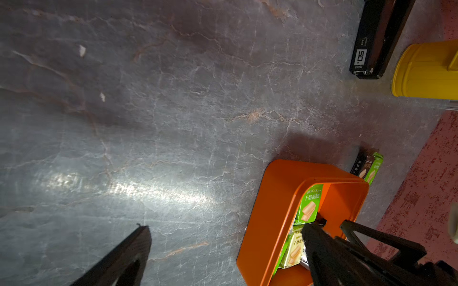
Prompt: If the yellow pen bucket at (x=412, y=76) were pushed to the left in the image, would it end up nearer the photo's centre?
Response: Yes

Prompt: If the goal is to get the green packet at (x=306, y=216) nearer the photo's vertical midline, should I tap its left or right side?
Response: Right

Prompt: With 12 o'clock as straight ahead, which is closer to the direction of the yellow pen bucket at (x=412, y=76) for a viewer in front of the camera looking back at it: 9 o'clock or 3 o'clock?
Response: 9 o'clock

